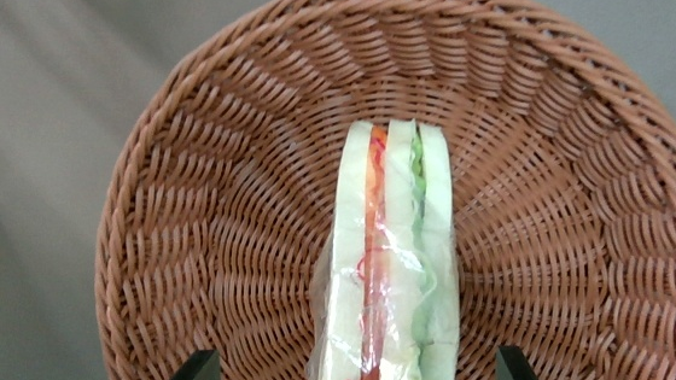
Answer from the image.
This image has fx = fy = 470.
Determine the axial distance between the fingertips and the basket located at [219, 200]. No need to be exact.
0.12m
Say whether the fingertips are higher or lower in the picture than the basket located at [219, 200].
Lower
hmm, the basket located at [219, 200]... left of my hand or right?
Left
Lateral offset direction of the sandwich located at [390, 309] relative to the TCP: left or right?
Right
